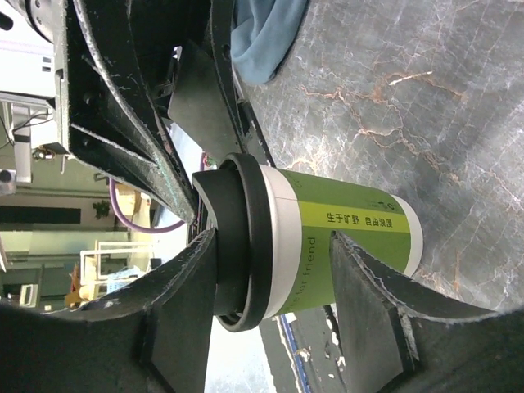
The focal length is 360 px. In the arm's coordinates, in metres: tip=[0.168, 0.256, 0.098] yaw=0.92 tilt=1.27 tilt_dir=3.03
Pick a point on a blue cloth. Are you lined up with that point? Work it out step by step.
Blue cloth: pixel (266, 18)
Spot straight below the gripper: (293, 237)
Offset right in the image ≈ -0.164 m
Offset up in the image ≈ 0.208 m
Image right, in the arm's axes = (cos(yaw), sin(yaw)) = (cos(0.92), sin(0.92)) = (0.606, 0.796)
Image up, in the arm's axes = (-sin(yaw), cos(yaw)) = (-0.796, 0.606)
Move = offset right × image right + offset up × image up = -0.164 × (0.606, 0.796) + 0.208 × (-0.796, 0.606) = (-0.265, -0.004) m
New position = tip + move = (0.168, 0.256) + (-0.265, -0.004) = (-0.097, 0.252) m
Distance to move = √((-0.265)² + (-0.004)²) = 0.265 m
Lined up (within 0.02 m)? 0.265 ≥ 0.02, so no
